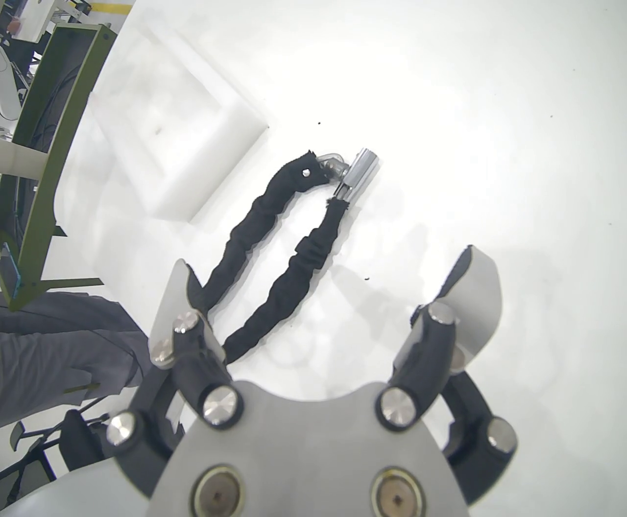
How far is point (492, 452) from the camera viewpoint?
0.058 metres

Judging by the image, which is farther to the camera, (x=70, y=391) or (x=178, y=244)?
(x=70, y=391)

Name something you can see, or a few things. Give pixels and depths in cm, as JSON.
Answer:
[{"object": "lock", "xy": [359, 173], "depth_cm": 20.6}]

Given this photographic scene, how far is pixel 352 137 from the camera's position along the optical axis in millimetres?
224

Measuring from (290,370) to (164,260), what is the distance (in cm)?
22.0

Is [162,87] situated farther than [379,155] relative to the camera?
Yes

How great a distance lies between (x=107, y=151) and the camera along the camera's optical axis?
14.42 inches

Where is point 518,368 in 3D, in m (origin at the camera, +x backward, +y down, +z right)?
(-0.170, 0.092, 0.158)

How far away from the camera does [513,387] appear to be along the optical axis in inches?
6.73

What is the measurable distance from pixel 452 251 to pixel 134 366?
1.007 m

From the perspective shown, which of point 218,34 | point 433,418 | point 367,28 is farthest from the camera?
point 218,34

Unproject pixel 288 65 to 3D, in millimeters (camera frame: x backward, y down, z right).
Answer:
(-251, -202, -27)

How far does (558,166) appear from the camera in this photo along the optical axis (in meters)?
0.166

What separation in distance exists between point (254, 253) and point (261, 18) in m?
0.284

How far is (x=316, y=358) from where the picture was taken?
0.230 metres

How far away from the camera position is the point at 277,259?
25.0 centimetres

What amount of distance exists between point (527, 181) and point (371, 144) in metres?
0.128

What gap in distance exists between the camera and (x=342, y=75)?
0.229 metres
